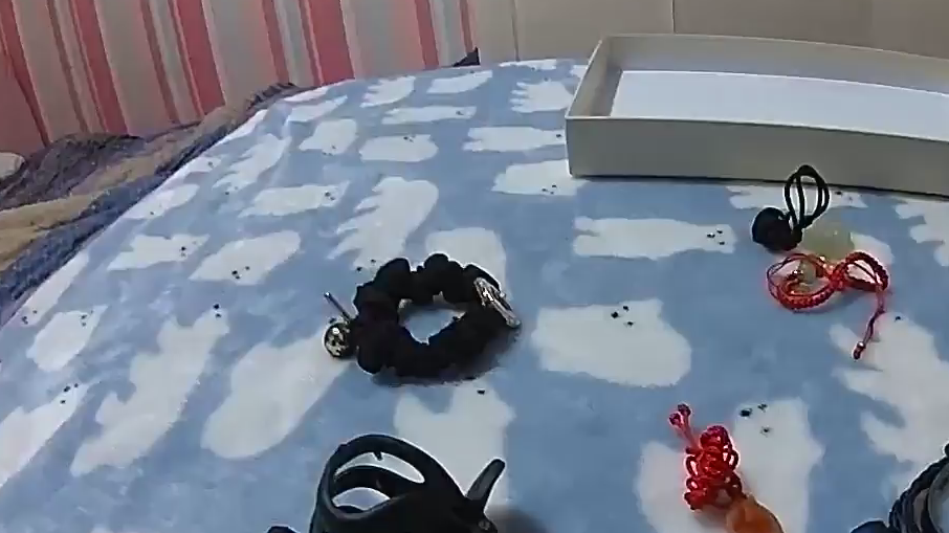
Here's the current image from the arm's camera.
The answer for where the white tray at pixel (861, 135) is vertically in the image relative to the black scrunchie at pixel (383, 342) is up.
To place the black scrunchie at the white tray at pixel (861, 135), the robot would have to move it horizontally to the right in the image.
